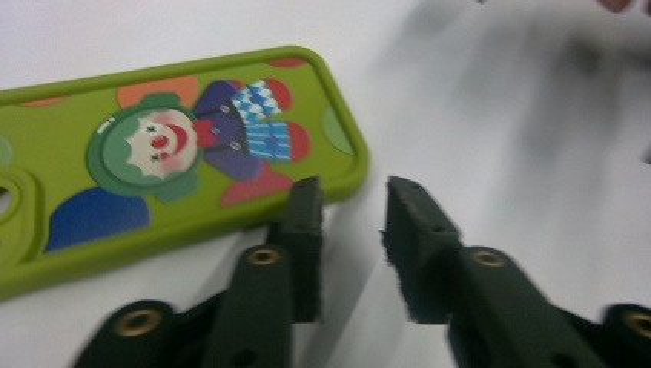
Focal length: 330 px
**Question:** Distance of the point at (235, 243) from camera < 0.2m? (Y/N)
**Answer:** Y

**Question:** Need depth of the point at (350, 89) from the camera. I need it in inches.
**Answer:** Approx. 6.2in

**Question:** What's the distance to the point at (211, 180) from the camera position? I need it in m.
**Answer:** Approx. 0.115m

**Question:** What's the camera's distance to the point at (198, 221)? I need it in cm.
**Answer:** Approx. 10.7cm

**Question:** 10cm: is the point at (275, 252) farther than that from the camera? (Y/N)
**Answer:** N

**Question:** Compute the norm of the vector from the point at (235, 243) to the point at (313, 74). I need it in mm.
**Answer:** Approx. 79mm

